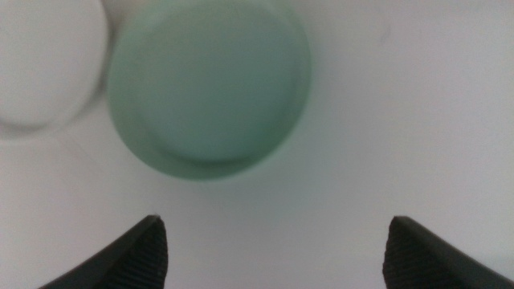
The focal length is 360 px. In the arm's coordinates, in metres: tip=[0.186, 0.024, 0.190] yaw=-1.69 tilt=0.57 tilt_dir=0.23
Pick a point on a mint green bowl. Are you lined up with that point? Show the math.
Mint green bowl: pixel (210, 79)
Where the gripper would land: (312, 227)
Error right in the image ≈ -0.088 m
Error up in the image ≈ 0.129 m
Image right, in the arm's axes = (cos(yaw), sin(yaw)) = (cos(-1.69), sin(-1.69)) = (-0.119, -0.993)
Image up, in the arm's axes = (-sin(yaw), cos(yaw)) = (0.993, -0.119)
Move = error right × image right + error up × image up = -0.088 × (-0.119, -0.993) + 0.129 × (0.993, -0.119) = (0.139, 0.072) m
New position = tip + move = (0.186, 0.024) + (0.139, 0.072) = (0.325, 0.096) m
Length of the move = √(0.139² + 0.072²) = 0.157 m
Lined up (within 0.02 m)? 0.157 ≥ 0.02, so no
